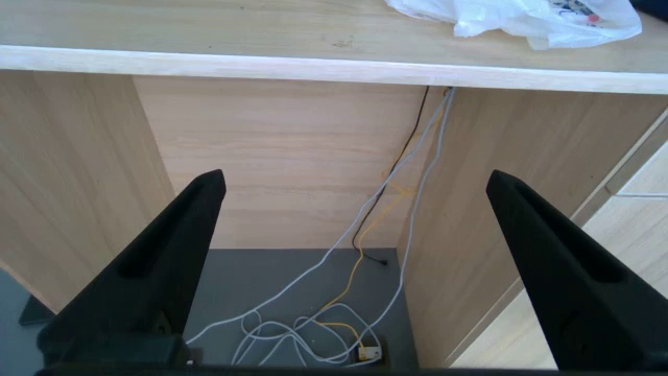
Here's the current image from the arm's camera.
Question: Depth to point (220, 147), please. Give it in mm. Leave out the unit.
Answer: 939

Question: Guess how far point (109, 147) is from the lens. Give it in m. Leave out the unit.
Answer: 0.709

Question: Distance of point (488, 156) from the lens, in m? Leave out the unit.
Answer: 0.668

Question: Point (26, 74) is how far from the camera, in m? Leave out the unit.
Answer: 0.516

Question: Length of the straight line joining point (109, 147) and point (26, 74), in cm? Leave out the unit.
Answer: 20.9

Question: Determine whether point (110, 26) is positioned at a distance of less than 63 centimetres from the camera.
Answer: yes

